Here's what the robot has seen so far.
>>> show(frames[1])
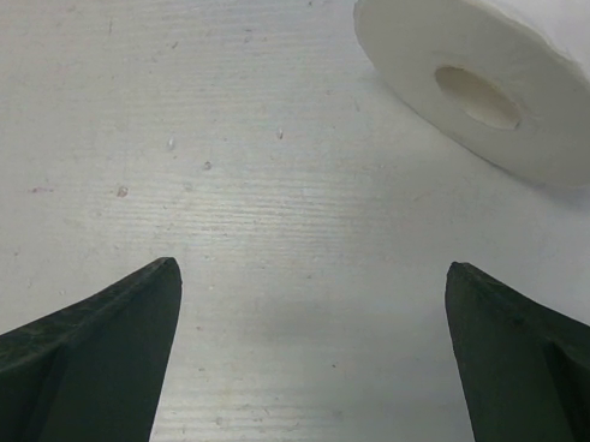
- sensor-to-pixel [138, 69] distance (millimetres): 261
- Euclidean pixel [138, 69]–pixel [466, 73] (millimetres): 160
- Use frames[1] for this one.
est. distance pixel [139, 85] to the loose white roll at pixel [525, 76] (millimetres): 183
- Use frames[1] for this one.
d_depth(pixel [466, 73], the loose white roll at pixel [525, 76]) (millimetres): 36
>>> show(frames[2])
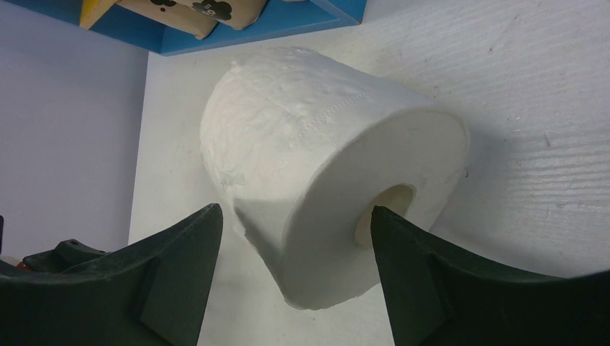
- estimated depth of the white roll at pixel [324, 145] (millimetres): 104
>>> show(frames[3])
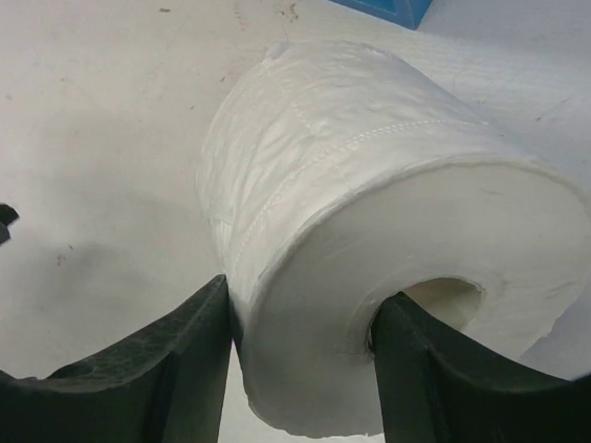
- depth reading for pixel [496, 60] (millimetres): 288
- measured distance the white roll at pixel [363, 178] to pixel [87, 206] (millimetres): 358
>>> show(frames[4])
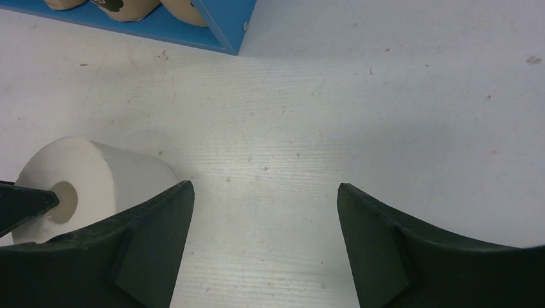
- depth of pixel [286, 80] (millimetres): 313
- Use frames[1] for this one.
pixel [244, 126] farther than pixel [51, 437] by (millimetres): 172
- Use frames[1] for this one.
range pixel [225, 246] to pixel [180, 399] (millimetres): 72
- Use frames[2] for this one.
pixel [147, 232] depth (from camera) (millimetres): 585
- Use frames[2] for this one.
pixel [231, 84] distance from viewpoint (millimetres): 157
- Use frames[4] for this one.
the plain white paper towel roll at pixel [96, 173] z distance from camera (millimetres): 228
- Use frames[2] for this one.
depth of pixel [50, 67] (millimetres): 634
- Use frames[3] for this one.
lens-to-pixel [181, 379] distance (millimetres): 82
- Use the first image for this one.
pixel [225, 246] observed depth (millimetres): 246
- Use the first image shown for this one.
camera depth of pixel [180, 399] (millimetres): 241
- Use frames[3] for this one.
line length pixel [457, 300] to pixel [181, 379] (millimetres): 89
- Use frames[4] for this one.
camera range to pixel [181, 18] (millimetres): 327
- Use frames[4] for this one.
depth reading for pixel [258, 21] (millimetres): 334
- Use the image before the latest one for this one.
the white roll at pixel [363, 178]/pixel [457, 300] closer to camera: white roll at pixel [363, 178]
